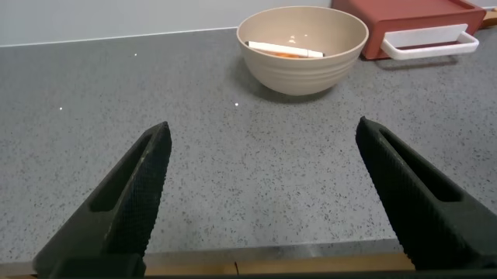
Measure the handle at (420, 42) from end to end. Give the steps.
Real span: about 15.5 cm
Edge pixels: (381, 47), (474, 37)
Apparent span = sqrt((474 - 381)^2 + (47 - 37)^2) = 94 px
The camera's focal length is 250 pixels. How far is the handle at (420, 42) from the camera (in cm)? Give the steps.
Depth = focal length * real span / apparent span = 250 * 15.5 / 94 = 41.2 cm
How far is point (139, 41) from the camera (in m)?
0.621
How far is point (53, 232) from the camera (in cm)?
27.5
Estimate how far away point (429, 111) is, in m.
0.378
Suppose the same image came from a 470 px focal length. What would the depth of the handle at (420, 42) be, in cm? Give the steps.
Depth = focal length * real span / apparent span = 470 * 15.5 / 94 = 77.5 cm
